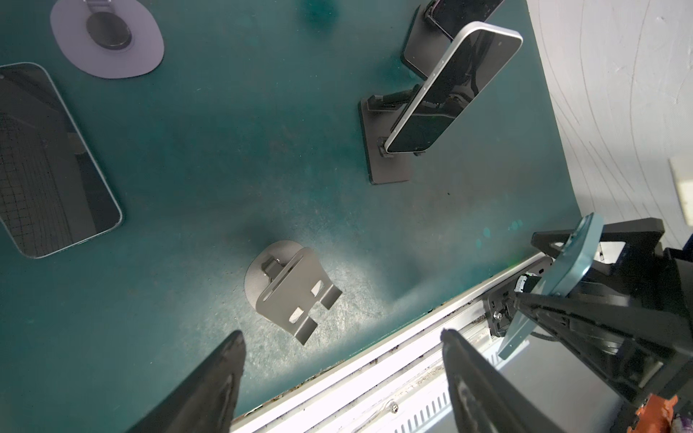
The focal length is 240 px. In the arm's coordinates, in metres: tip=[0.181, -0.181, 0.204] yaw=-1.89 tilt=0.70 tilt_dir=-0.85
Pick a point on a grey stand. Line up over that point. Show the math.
Grey stand: pixel (287, 280)
Where the gripper would land: (286, 293)
Offset right in the picture ≈ -0.001 m
Offset up in the picture ≈ 0.010 m
Picture right, in the arm's axes = (cos(yaw), sin(yaw)) = (cos(-1.89), sin(-1.89)) = (-0.314, -0.949)
Picture up, in the arm's axes = (-sin(yaw), cos(yaw)) = (0.949, -0.314)
Move = offset right × picture right + offset up × picture up = -0.001 × (-0.314, -0.949) + 0.010 × (0.949, -0.314) = (0.010, -0.002) m
Target = tip + move = (0.181, -0.181) + (0.010, -0.002) = (0.191, -0.183) m
Length of the move = √(0.010² + (-0.002)²) = 0.010 m
Lined up already (within 0.02 m)? 0.010 < 0.02, so yes
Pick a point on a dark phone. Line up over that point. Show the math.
Dark phone: pixel (448, 14)
Where the gripper would land: (286, 293)
Offset right in the picture ≈ 0.222 m
Offset up in the picture ≈ 0.335 m
Picture right, in the arm's axes = (cos(yaw), sin(yaw)) = (cos(-1.89), sin(-1.89)) = (-0.314, -0.949)
Picture up, in the arm's axes = (-sin(yaw), cos(yaw)) = (0.949, -0.314)
Move = offset right × picture right + offset up × picture up = 0.222 × (-0.314, -0.949) + 0.335 × (0.949, -0.314) = (0.248, -0.316) m
Target = tip + move = (0.181, -0.181) + (0.248, -0.316) = (0.429, -0.497) m
Length of the move = √(0.248² + (-0.316)²) = 0.402 m
Lined up already (within 0.02 m)? 0.402 ≥ 0.02, so no
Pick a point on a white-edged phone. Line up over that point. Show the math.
White-edged phone: pixel (484, 46)
Where the gripper would land: (286, 293)
Offset right in the picture ≈ 0.146 m
Offset up in the picture ≈ 0.190 m
Picture right, in the arm's axes = (cos(yaw), sin(yaw)) = (cos(-1.89), sin(-1.89)) = (-0.314, -0.949)
Picture up, in the arm's axes = (-sin(yaw), cos(yaw)) = (0.949, -0.314)
Move = offset right × picture right + offset up × picture up = 0.146 × (-0.314, -0.949) + 0.190 × (0.949, -0.314) = (0.134, -0.198) m
Target = tip + move = (0.181, -0.181) + (0.134, -0.198) = (0.315, -0.379) m
Length of the move = √(0.134² + (-0.198)²) = 0.239 m
Lined up already (within 0.02 m)? 0.239 ≥ 0.02, so no
